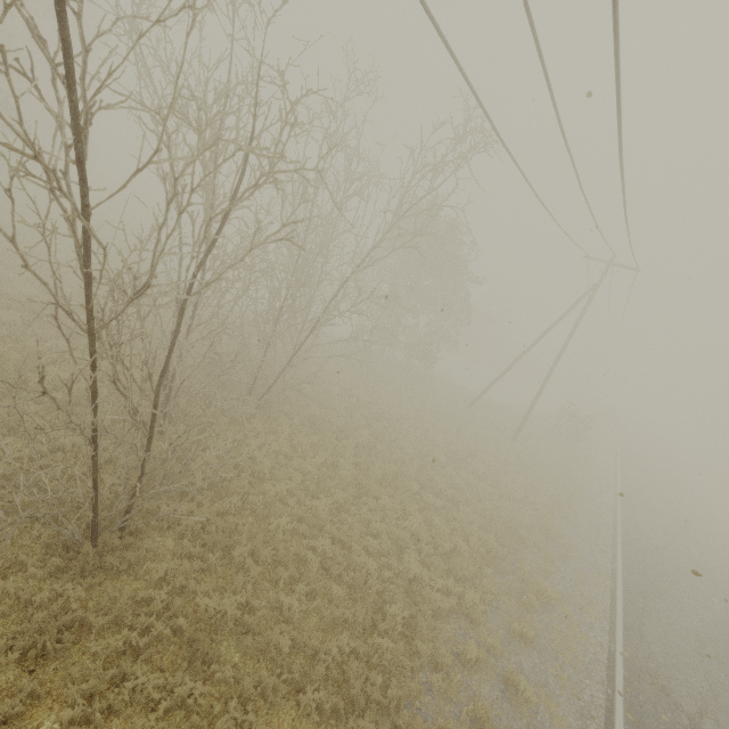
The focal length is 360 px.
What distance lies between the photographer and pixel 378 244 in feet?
42.7

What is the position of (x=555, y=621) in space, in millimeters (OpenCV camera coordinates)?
(5463, 7355, 10438)

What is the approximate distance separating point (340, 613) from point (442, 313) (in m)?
21.4

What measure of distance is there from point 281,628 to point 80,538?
4.09 meters

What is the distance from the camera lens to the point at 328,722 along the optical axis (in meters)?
6.21

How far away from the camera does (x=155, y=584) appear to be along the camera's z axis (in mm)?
7008

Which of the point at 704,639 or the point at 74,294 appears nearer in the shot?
the point at 704,639

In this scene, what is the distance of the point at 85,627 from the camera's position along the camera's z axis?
5914 mm

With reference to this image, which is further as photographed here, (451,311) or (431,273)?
(451,311)

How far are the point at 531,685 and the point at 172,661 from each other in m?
7.69

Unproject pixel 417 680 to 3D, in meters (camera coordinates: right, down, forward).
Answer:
(1.03, 6.16, 7.11)

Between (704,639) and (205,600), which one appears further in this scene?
(704,639)

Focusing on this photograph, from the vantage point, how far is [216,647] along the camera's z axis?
6512mm

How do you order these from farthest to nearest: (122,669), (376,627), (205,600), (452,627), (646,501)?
1. (646,501)
2. (452,627)
3. (376,627)
4. (205,600)
5. (122,669)

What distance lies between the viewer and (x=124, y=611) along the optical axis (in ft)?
19.9

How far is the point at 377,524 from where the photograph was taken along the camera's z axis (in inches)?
419

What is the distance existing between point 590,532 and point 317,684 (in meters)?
15.2

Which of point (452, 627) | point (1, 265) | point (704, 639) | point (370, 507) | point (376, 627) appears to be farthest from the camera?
point (1, 265)

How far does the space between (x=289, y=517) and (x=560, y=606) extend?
347 inches

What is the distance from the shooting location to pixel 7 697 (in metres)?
4.95

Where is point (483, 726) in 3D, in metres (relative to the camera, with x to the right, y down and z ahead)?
(2.21, 6.73, 6.78)
